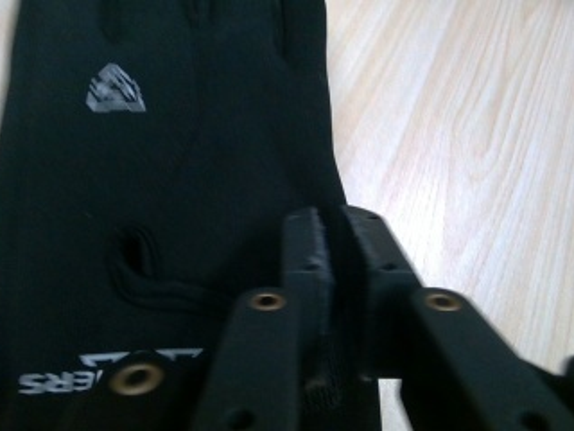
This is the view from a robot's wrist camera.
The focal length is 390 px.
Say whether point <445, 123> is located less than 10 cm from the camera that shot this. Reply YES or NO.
NO.

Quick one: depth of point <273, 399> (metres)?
About 0.050 m.

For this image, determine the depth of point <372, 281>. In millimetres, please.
About 77 mm.

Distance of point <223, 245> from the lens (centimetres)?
About 11.6 cm.

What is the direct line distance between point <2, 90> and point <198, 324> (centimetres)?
About 10.3 cm.

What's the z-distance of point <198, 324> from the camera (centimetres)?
About 10.1 cm.

